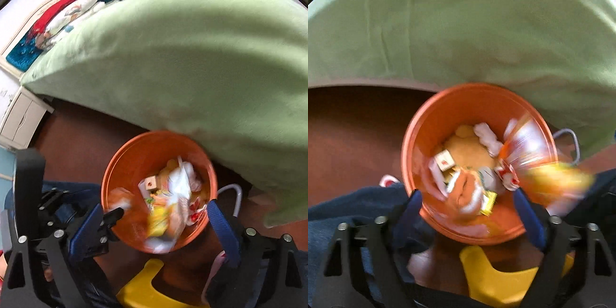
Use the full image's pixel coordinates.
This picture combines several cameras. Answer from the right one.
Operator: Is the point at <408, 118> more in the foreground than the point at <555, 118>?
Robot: no
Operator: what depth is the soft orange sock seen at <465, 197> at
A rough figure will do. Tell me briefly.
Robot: Roughly 28 cm from the viewpoint.
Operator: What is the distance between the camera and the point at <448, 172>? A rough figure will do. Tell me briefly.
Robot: The camera is 33 cm from the point at <448, 172>.
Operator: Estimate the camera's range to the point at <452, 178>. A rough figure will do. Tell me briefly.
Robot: Maybe 32 cm.
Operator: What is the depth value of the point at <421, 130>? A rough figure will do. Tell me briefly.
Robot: It's 21 cm away.
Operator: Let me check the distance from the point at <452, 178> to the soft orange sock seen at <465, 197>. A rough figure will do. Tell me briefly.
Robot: Approximately 6 cm.
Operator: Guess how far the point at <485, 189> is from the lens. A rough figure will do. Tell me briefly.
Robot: The camera is 30 cm from the point at <485, 189>.
